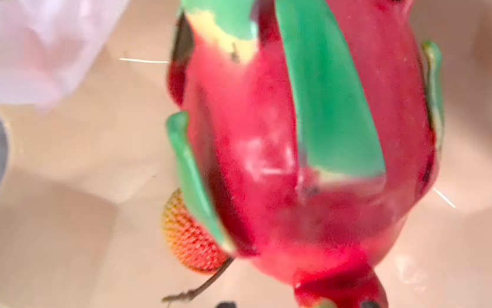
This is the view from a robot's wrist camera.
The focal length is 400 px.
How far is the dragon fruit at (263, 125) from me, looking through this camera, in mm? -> 96
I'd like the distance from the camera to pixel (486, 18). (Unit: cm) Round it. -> 13
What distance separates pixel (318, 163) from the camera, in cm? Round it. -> 9
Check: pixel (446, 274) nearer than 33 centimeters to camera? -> Yes
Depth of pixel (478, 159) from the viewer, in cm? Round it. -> 16
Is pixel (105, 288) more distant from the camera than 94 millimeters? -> Yes
